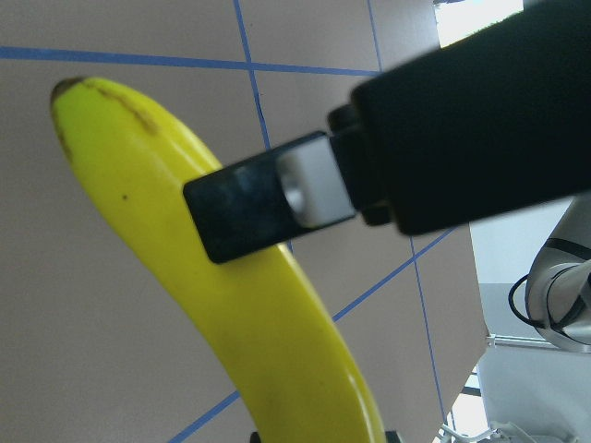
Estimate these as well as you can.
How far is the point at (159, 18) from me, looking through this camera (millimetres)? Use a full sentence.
The point at (159, 18) appears at a camera distance of 474 mm.
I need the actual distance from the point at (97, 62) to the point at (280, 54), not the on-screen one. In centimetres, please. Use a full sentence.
The distance from the point at (97, 62) to the point at (280, 54) is 29.2 cm.
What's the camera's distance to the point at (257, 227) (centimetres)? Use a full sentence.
The z-distance from the camera to the point at (257, 227) is 9.9 cm.
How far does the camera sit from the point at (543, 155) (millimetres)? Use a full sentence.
The camera sees the point at (543, 155) at a depth of 62 mm.
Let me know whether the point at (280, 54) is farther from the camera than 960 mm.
No
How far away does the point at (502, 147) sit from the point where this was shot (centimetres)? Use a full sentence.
Relative to the camera, the point at (502, 147) sits at a depth of 6.4 cm.
